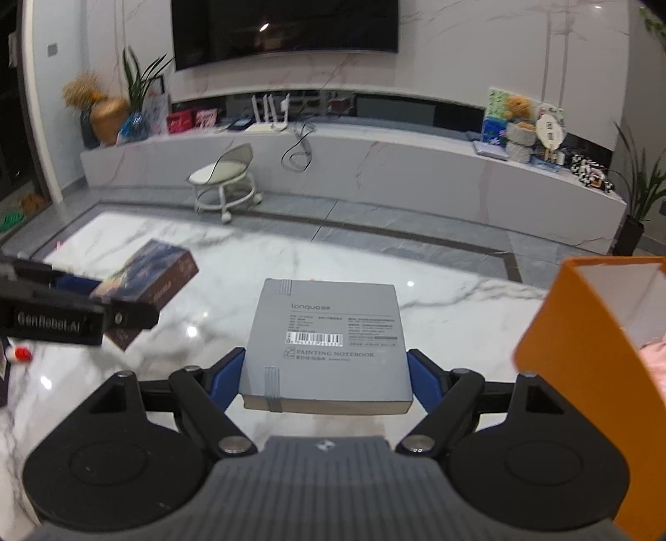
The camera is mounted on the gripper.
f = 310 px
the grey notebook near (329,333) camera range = 14.0 cm
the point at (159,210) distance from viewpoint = 146.3 cm
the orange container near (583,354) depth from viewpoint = 16.4 cm
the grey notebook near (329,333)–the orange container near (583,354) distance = 18.6 cm
